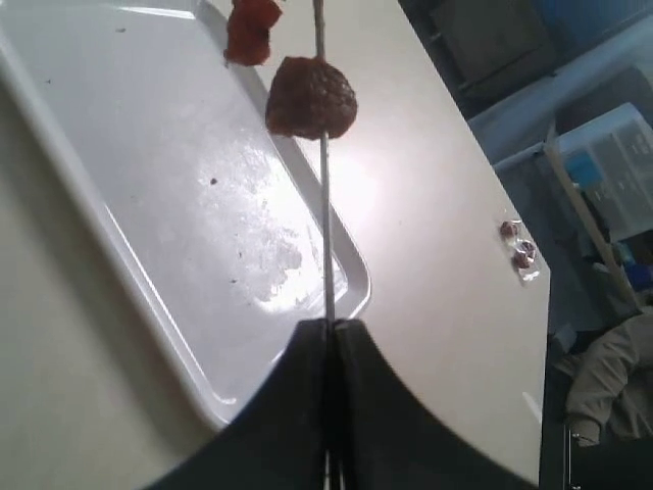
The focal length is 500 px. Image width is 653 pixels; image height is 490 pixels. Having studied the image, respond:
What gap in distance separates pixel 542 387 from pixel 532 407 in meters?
0.059

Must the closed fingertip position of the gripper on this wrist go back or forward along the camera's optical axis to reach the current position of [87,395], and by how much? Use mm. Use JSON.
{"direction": "forward", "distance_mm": 80}

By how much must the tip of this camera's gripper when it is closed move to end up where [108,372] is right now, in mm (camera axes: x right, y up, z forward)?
(-91, -30, 91)

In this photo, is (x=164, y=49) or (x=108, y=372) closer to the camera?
(x=108, y=372)

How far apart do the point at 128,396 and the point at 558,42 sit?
3.535m

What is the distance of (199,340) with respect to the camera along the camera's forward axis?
250 mm

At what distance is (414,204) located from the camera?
1.772 feet

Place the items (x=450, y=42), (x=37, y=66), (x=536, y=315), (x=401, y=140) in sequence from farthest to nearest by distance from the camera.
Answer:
(x=450, y=42)
(x=536, y=315)
(x=401, y=140)
(x=37, y=66)

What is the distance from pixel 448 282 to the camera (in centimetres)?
52.5

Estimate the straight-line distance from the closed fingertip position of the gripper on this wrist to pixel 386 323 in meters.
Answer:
0.284

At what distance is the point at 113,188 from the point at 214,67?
14.4cm

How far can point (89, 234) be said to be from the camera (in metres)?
0.228

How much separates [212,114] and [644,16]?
216.9 centimetres

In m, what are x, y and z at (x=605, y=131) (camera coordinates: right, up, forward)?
(0.885, 0.286, 1.599)

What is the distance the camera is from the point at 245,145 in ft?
1.132

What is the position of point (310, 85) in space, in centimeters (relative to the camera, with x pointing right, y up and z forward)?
(-0.4, 3.5, 12.7)

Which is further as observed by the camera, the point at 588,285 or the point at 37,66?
the point at 588,285

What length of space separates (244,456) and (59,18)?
274 mm

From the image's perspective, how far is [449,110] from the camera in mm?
809

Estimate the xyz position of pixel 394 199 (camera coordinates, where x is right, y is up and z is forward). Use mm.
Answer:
(70, 23, 503)

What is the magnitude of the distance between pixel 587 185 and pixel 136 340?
1.694 meters

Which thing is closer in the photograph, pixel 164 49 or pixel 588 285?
pixel 164 49

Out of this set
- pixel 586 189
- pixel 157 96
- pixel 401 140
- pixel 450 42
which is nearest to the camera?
pixel 157 96

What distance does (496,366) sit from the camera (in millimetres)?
528

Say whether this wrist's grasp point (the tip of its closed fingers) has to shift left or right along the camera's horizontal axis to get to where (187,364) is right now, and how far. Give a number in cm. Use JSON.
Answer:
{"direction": "left", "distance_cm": 6.4}

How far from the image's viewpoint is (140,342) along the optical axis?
8.91 inches

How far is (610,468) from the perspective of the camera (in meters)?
0.490
